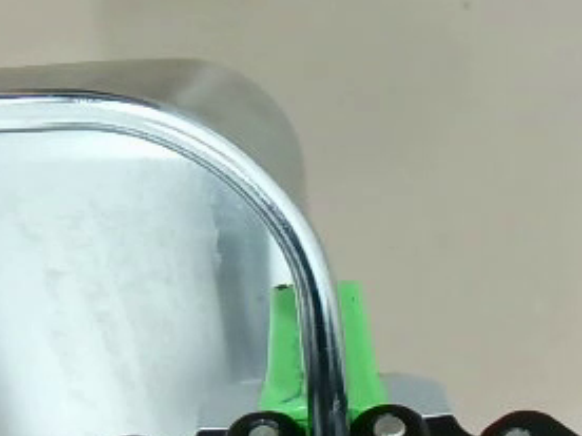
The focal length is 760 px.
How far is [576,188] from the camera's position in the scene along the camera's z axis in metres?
0.338

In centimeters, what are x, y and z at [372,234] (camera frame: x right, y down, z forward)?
(3.8, 0.8, 36.1)

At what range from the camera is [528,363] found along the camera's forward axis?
1.237ft

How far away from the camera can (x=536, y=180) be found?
33.9cm

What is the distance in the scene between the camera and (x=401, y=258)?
0.363 m

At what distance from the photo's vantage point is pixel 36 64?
1.153 ft

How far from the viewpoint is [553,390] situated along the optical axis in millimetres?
382

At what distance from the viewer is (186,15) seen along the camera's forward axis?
331mm

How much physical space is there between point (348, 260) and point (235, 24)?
0.123 m

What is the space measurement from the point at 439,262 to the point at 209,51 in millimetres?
146

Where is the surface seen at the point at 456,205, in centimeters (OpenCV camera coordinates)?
(7.6, -0.5, 34.9)

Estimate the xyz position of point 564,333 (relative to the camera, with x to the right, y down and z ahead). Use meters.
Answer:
(0.137, 0.060, 0.368)

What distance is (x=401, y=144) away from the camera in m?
0.341

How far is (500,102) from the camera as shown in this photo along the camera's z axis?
327mm

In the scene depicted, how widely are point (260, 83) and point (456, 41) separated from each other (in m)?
0.089
